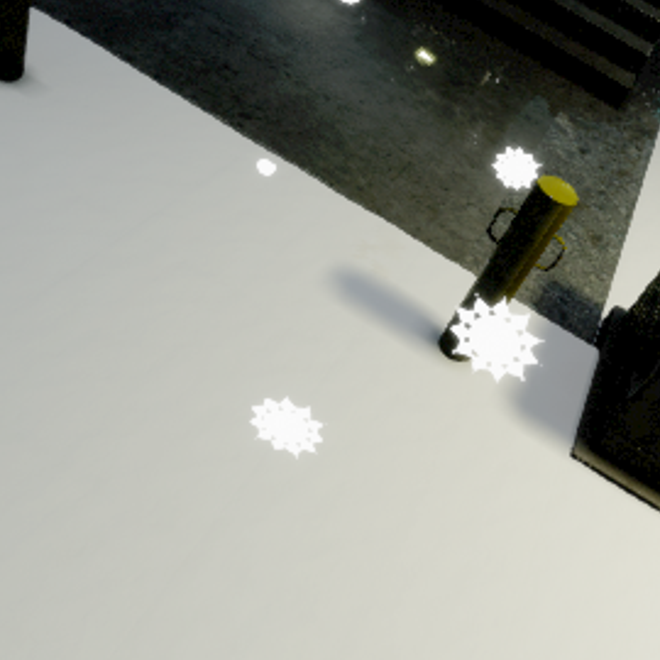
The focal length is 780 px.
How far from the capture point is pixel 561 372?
4.47 meters

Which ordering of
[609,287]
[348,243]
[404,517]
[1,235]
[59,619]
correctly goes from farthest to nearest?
[609,287] > [348,243] > [1,235] > [404,517] > [59,619]

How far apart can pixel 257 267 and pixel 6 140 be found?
4.80 ft

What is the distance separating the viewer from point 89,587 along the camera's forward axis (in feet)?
9.51

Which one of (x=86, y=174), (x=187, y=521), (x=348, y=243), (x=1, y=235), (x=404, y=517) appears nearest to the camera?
(x=187, y=521)

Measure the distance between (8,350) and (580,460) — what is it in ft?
9.05

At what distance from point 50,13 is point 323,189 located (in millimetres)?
2264

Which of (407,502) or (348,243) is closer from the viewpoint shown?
(407,502)

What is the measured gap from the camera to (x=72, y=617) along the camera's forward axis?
2.81m

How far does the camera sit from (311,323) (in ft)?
13.4

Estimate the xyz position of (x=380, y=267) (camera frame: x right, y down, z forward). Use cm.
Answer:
(32, -38, 459)

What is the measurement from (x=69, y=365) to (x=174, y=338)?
48 centimetres

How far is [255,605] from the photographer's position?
3.02m

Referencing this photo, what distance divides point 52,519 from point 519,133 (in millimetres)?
5058

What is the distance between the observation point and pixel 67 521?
3030mm

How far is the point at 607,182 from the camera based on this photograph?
259 inches

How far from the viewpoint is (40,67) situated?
481cm

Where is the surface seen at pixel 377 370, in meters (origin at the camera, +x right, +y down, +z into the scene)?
(0.27, 0.19, 4.03)

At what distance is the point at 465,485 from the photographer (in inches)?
145

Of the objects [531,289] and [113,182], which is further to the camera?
[531,289]

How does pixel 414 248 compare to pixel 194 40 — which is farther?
pixel 194 40

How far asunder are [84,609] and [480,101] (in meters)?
5.39

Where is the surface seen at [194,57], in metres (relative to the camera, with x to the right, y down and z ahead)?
(-0.94, -1.97, 5.63)
